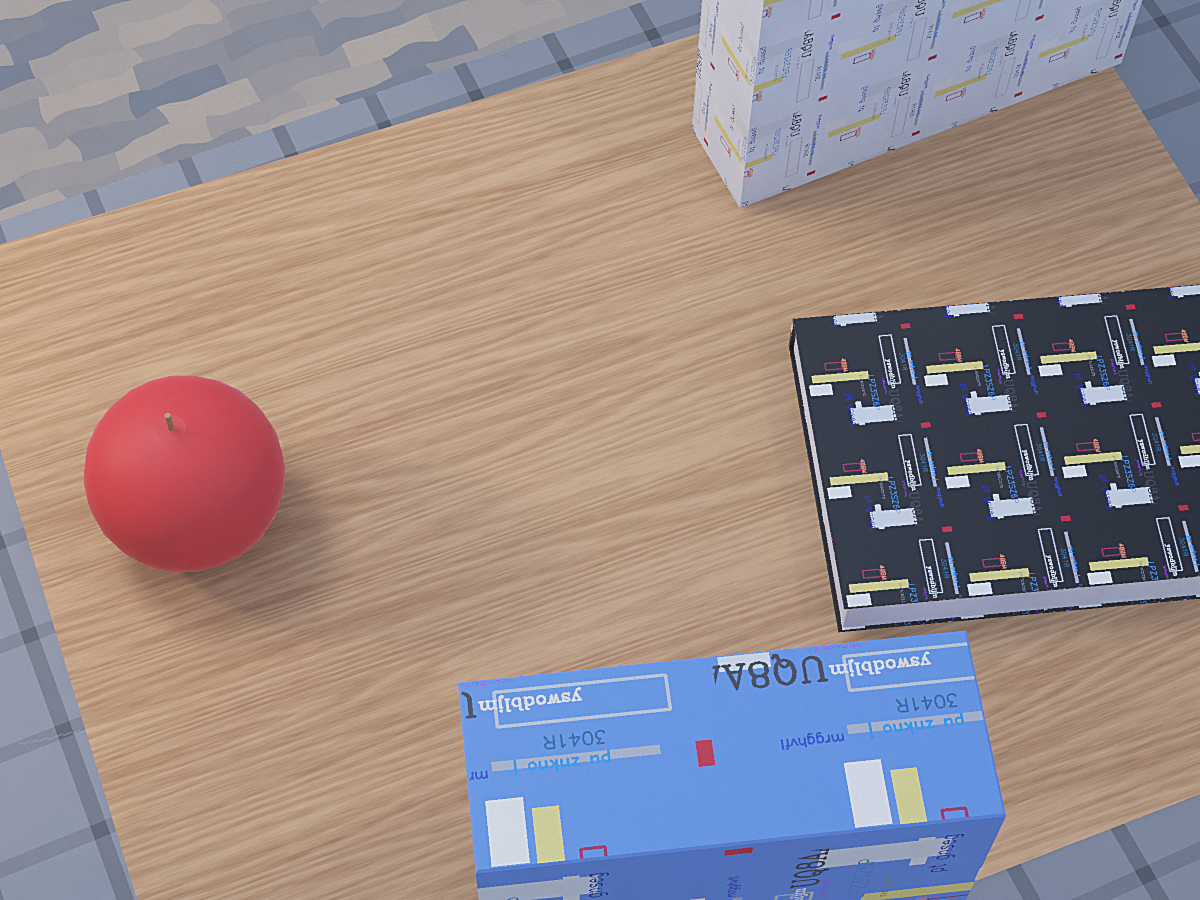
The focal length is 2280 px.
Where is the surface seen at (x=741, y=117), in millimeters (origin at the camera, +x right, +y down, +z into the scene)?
(63, -149, 1019)

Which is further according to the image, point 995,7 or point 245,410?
point 995,7

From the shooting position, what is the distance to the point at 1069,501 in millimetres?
969

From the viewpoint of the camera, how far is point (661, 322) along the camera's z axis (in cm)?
103.8

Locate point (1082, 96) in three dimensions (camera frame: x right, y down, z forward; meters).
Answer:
(0.234, -0.171, 1.105)

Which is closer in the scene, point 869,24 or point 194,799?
point 194,799

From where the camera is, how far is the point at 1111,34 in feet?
3.566

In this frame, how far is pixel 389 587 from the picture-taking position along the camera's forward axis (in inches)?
38.21

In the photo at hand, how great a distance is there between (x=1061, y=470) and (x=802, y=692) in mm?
315

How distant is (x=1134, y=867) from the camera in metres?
0.914

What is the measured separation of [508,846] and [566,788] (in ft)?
0.082

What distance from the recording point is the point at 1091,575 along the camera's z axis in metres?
0.951

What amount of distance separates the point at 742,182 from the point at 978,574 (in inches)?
8.73

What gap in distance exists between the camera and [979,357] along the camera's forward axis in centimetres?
100.3

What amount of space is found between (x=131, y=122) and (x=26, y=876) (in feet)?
3.831

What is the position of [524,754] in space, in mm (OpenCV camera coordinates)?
(-23, 92, 688)

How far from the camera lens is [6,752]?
93.2cm

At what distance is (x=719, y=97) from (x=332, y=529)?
0.264 metres

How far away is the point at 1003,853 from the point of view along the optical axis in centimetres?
91.6

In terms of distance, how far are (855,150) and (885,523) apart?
0.203 meters
